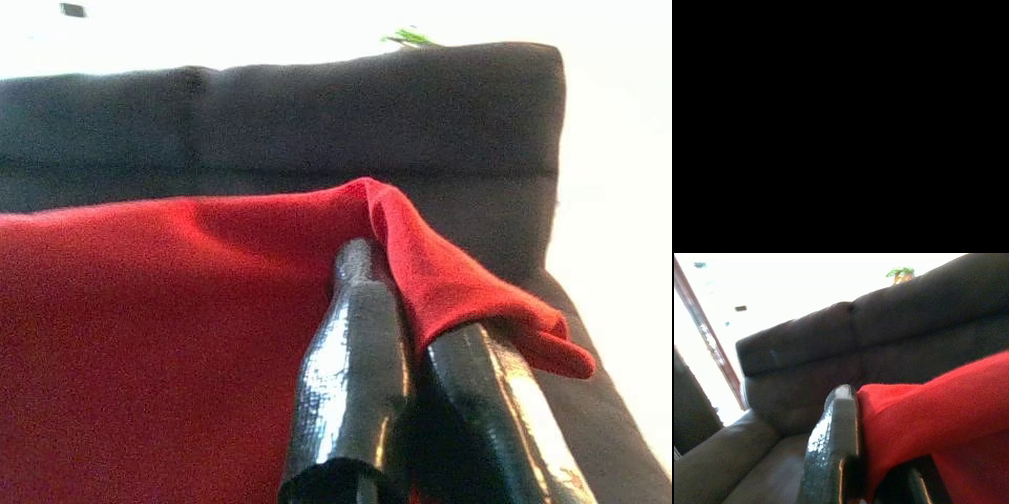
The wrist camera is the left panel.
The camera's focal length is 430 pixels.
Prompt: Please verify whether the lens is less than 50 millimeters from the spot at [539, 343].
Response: nope

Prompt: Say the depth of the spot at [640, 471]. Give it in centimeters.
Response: 32.0 centimeters

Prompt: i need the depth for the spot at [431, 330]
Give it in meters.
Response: 0.060 meters

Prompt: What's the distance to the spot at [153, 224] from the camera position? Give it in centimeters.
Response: 8.8 centimeters

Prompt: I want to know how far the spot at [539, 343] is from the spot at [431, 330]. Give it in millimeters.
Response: 20 millimeters

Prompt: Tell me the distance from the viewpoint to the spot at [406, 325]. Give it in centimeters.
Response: 6.4 centimeters

